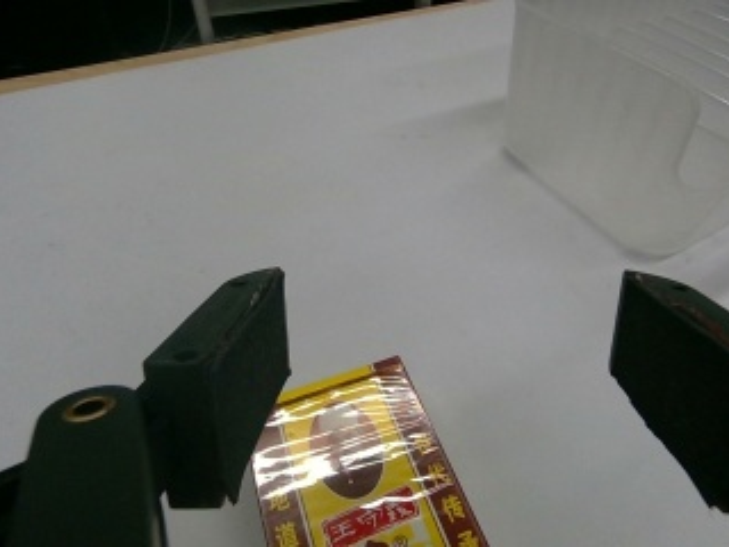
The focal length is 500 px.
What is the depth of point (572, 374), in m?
0.210
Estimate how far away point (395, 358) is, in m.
0.187
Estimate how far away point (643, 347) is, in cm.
9.2
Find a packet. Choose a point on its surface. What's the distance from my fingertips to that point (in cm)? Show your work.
Where the fingertips would meet: at (445, 306), depth ≈ 11.4 cm
Packet: at (358, 486), depth ≈ 15.6 cm
Ahead = object depth − fingertip depth = 15.6 − 11.4 = 4.2 cm
Right of the fingertips ≈ -2.4 cm
Down from the fingertips ≈ 6.0 cm
Distance = √(ahead² + right² + down²) = √(4.2² + (-2.4)² + 6.0²) = 7.7 cm
